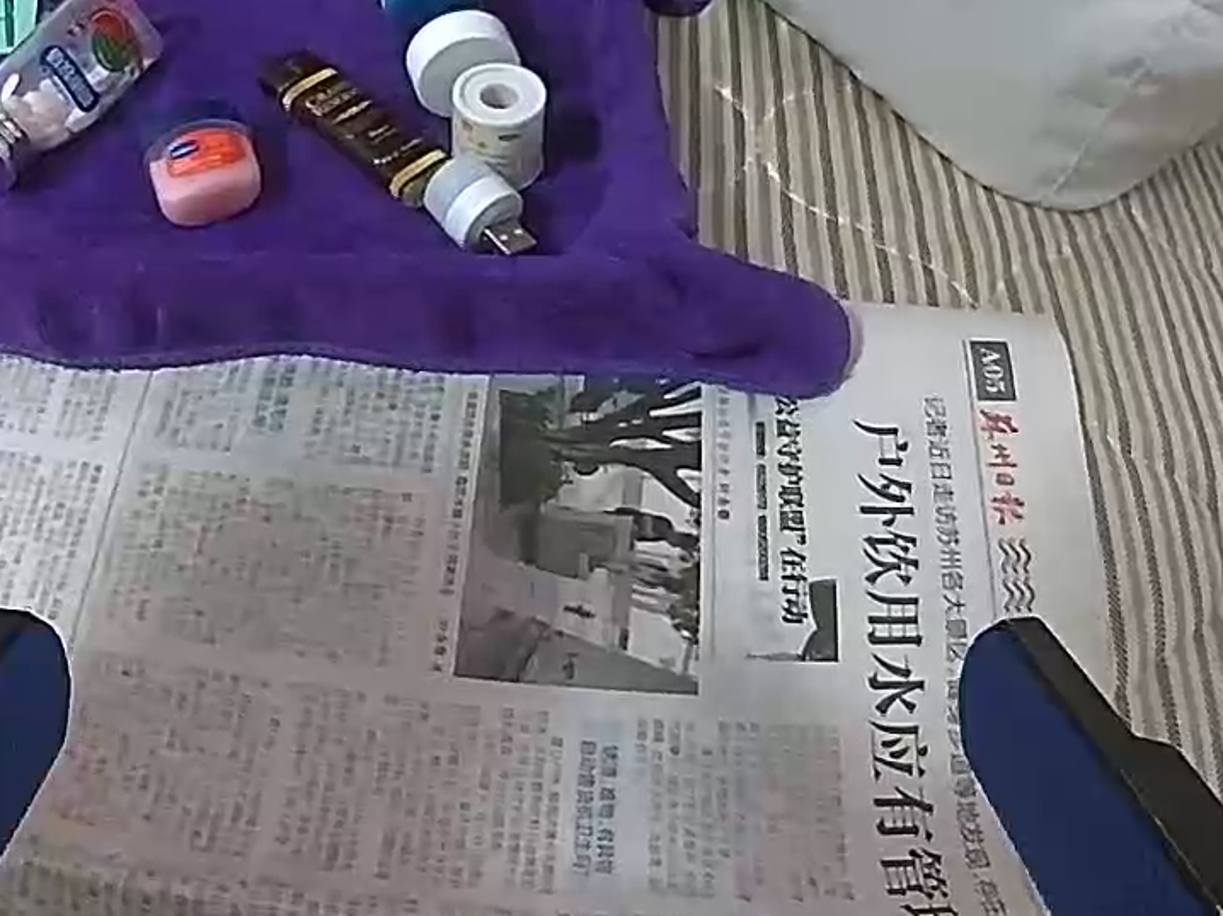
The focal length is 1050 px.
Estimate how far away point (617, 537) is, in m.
0.267
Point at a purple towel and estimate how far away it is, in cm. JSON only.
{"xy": [87, 305], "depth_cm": 27.3}
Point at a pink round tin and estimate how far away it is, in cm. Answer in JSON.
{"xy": [201, 169], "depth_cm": 30.8}
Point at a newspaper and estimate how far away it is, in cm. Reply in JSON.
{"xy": [496, 782], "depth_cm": 22.7}
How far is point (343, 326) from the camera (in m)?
0.281
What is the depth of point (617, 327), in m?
0.282
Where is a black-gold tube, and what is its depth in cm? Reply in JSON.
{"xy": [355, 126], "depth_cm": 33.2}
